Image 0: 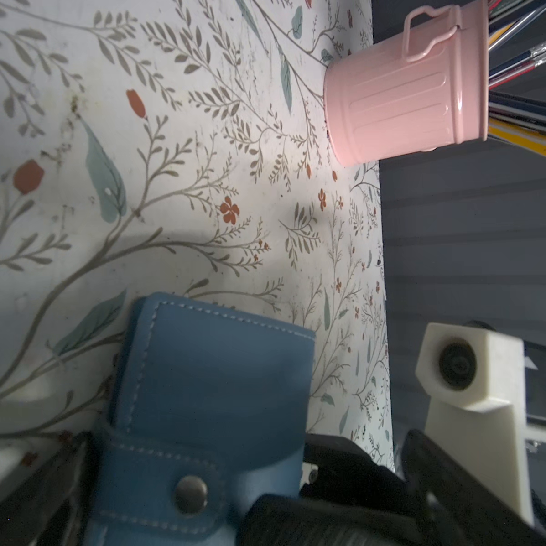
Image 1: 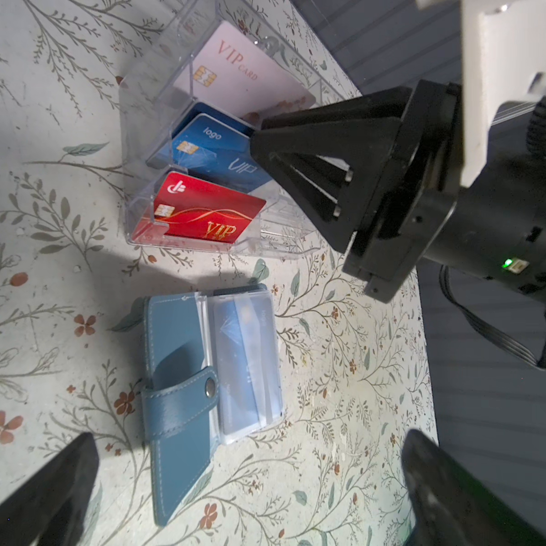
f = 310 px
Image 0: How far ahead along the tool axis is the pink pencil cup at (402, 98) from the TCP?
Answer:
20.7 cm forward.
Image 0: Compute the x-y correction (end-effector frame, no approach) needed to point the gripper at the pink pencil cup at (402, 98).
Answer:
Translate 12.3 cm to the right and 9.4 cm up.
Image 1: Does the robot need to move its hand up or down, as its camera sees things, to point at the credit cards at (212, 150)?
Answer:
Up.
